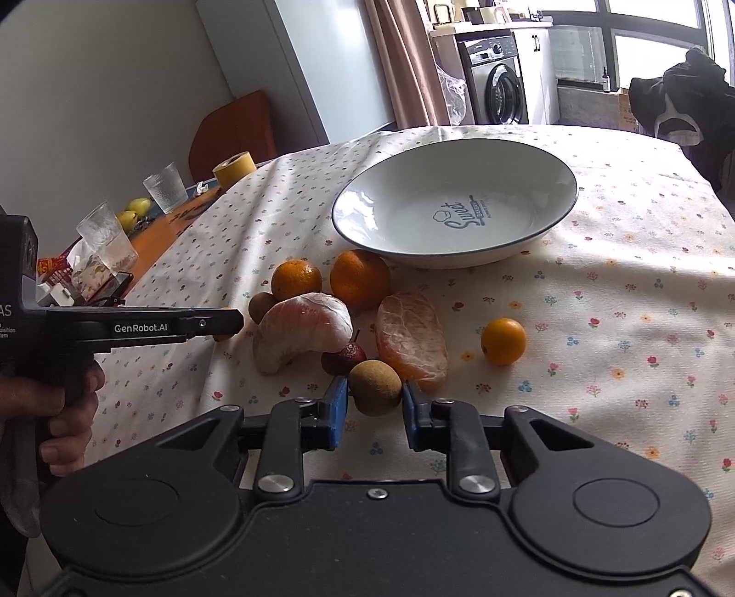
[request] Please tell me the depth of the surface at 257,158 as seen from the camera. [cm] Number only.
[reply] 106.7
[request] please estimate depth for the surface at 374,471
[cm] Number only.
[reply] 15.7
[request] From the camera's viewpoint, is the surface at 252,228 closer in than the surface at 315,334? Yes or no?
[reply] no
